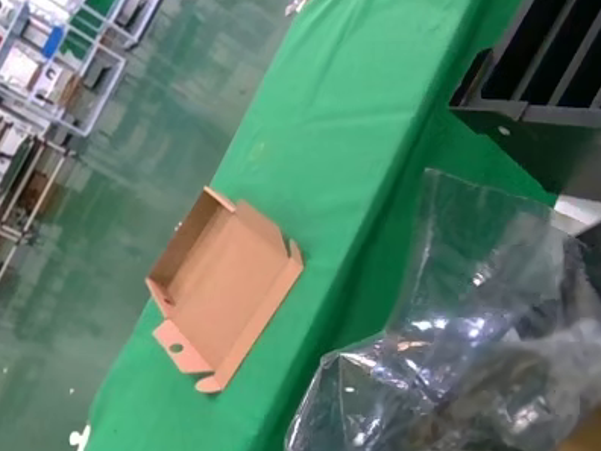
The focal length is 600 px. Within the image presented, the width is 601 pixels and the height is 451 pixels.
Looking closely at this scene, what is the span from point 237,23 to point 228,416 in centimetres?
439.2

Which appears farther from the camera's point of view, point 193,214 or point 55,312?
point 55,312

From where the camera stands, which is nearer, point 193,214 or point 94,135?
point 193,214

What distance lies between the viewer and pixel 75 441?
131.8 cm

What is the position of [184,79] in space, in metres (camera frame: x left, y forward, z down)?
(1.015, 5.219, -1.263)

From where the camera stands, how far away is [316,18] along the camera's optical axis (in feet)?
4.344

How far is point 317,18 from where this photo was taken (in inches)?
52.14

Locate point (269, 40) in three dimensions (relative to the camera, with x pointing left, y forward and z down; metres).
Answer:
(0.218, 4.148, -1.258)

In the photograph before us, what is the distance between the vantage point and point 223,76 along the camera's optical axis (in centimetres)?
452.1

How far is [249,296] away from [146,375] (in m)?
0.338

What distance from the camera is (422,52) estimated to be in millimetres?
960

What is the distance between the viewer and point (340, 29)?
1217 mm

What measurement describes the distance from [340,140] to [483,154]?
0.229 metres

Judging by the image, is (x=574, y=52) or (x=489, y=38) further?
(x=489, y=38)

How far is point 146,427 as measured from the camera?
3.506ft

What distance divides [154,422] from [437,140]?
2.267ft

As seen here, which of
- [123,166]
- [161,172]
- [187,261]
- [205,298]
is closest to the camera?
[205,298]

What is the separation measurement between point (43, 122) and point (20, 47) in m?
0.845

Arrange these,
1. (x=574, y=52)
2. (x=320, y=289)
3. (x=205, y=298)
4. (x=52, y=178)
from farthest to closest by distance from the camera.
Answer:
(x=52, y=178)
(x=205, y=298)
(x=320, y=289)
(x=574, y=52)

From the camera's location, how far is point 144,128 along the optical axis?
546.9 centimetres

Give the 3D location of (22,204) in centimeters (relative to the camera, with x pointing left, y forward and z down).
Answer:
(314.0, 653.4, -24.3)

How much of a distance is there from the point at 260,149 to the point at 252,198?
0.124 metres

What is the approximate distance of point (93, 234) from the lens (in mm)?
5130
